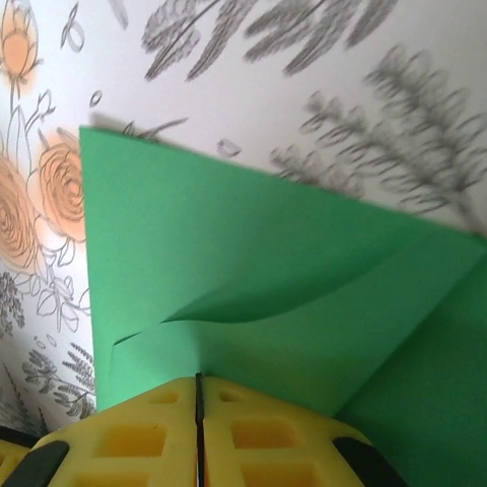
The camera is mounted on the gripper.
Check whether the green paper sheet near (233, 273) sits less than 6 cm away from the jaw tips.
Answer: yes
